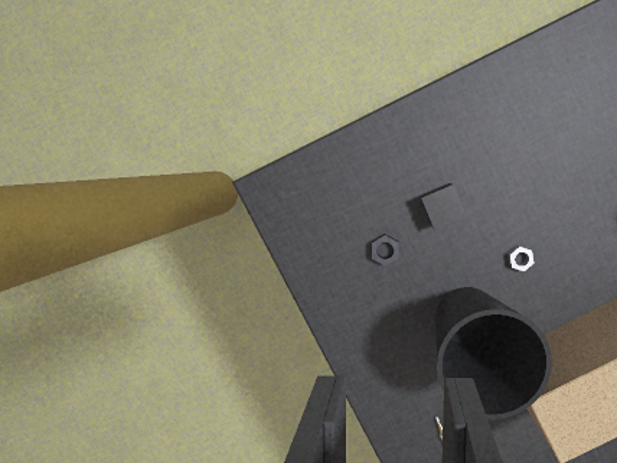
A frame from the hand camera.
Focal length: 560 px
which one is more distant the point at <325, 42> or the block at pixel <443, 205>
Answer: point at <325, 42>
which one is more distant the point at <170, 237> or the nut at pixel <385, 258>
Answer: point at <170, 237>
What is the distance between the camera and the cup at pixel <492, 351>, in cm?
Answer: 37.5
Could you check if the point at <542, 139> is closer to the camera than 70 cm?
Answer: Yes
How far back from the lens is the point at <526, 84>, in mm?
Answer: 374
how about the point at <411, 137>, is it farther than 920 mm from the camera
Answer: No
